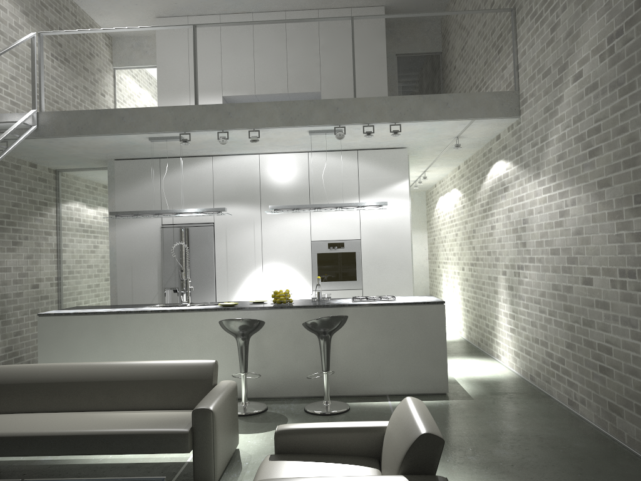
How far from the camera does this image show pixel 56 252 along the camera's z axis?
8.63 meters

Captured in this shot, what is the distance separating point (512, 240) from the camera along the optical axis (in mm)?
6713

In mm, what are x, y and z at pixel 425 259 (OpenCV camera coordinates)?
(2551, 462, 13424)

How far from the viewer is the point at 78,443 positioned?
3552 millimetres

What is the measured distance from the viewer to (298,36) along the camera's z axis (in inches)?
397

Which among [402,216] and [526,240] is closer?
[526,240]

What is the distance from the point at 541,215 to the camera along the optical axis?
5.72 metres

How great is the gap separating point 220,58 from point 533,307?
7090 mm

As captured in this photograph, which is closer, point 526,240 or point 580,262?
point 580,262

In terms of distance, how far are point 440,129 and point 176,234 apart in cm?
389

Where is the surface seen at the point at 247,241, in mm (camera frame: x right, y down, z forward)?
(-1034, 13, 7873)

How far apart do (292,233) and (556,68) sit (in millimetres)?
4012

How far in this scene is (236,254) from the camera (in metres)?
7.88

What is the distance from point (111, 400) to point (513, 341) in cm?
474

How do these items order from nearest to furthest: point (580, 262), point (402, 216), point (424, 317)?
1. point (580, 262)
2. point (424, 317)
3. point (402, 216)

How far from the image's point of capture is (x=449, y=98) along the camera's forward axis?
6321 mm

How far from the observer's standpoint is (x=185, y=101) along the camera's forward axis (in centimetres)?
1014

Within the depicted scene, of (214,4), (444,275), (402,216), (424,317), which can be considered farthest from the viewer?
(444,275)

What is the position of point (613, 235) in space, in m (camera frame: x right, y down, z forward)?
(2.23, -0.04, 4.22)

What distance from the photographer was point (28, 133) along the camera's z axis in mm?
6307

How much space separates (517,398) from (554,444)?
55.3 inches

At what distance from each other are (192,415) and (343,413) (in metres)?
2.03

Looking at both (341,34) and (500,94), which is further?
(341,34)
